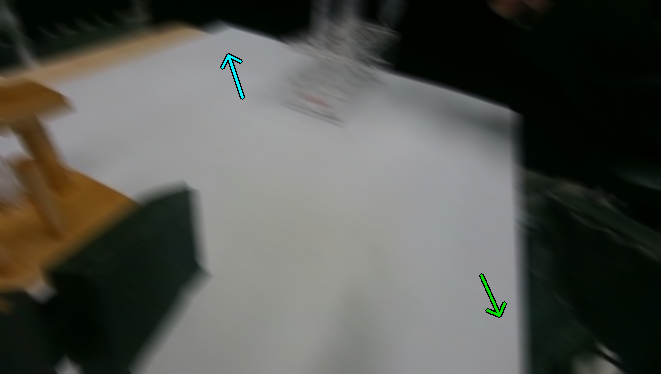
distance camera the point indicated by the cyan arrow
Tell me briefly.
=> About 49.4 cm from the camera.
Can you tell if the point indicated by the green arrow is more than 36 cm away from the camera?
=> No
